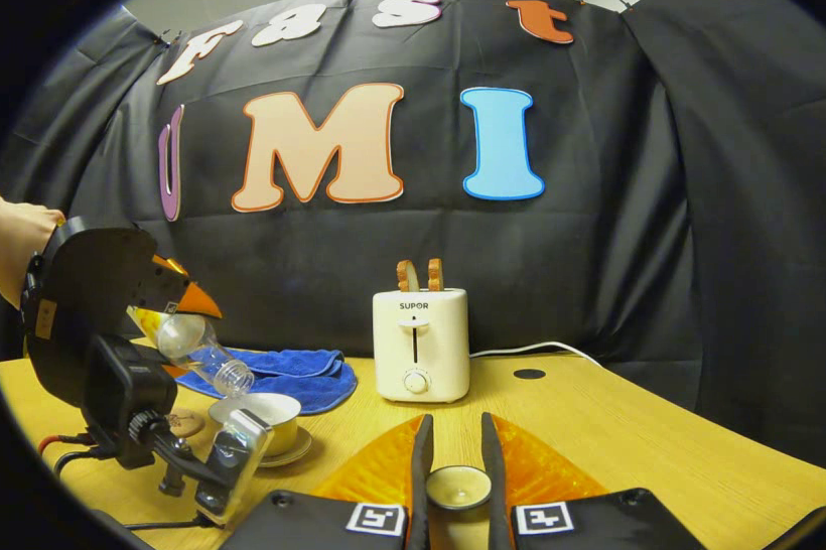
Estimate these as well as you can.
Does the white toaster at (417, 317) measure wider than 5 centimeters across? Write 1 for yes and 0 for no.
Answer:
1
